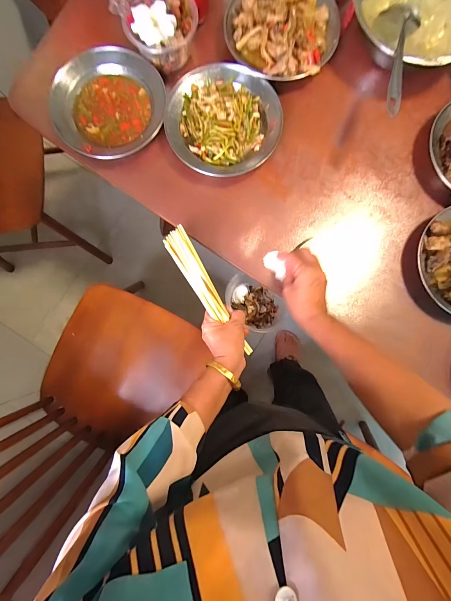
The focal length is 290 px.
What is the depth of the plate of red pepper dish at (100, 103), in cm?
48.4
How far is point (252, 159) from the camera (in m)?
0.471
